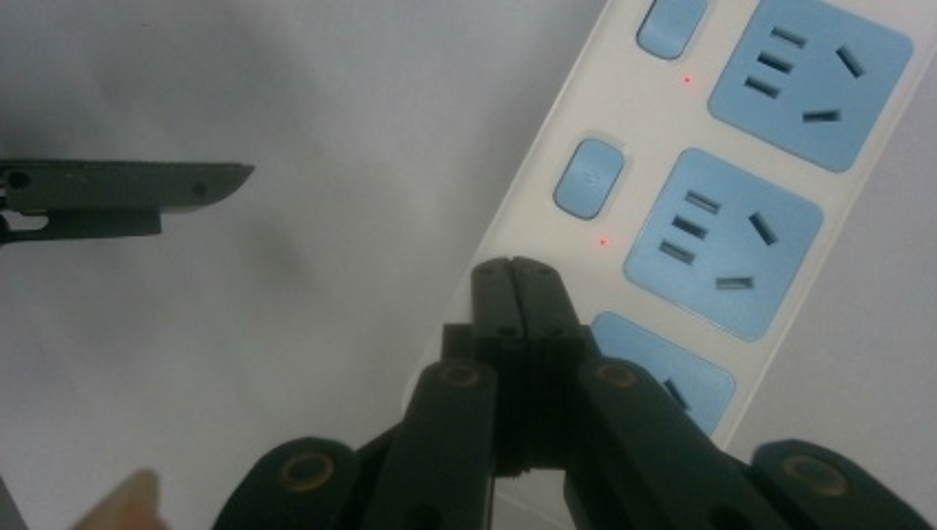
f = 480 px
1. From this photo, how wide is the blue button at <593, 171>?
1.1 centimetres wide.
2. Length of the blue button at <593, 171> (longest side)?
Roughly 1.7 centimetres at its longest.
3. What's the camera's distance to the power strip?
Depth: 10.9 centimetres.
